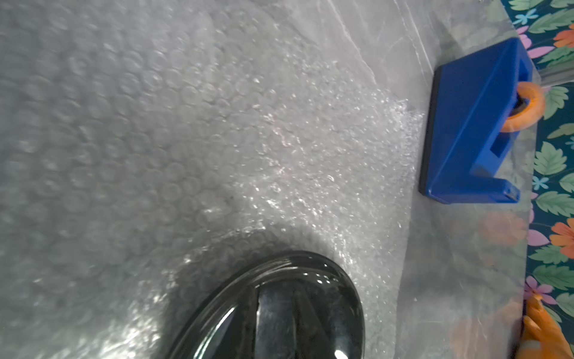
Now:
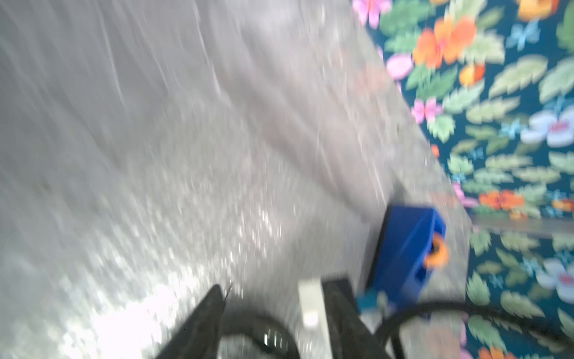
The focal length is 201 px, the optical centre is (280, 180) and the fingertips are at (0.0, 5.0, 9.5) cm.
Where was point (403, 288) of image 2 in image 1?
[476, 164]
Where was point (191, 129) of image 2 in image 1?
out of view
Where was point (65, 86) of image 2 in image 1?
out of view
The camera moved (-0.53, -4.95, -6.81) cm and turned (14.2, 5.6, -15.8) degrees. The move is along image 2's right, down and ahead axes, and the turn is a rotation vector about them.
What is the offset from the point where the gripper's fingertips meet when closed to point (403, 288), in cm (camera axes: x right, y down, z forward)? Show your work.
In image 1: (476, 164)
Lens distortion: small
With the camera's turn undone = (476, 164) rotated by (-14.2, -5.6, 15.8) degrees = (439, 262)
Disparity in x = 439 - 403 = 36 px
Pixels from centre = 439 - 280 = 159 px
Depth = (focal length · move right - pixels from centre · move ahead) / disparity = (201 · (-0.53) - 159 · (-6.81)) / 36 = (-106.53 - (-1082.79)) / 36 = 976.26 / 36 = 27.1 cm
Right of the camera ≈ 16.7 cm
Down from the camera ≈ 13.8 cm
From the fingertips = (right, down, depth) - fingertips = (16.7, 13.8, 27.1) - (0.0, 5.0, 9.5) = (16.7, 8.8, 17.6) cm
Between the fingers? no
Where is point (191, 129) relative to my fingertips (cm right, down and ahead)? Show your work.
In image 1: out of view, so can't triangulate
Depth by eye ≈ 17.0 cm
Right of the camera ≈ -7.6 cm
Down from the camera ≈ -4.0 cm
From the fingertips = (right, down, depth) - fingertips = (-7.6, -4.0, 17.0) - (0.0, 5.0, 9.5) = (-7.6, -9.0, 7.5) cm
Between the fingers? no
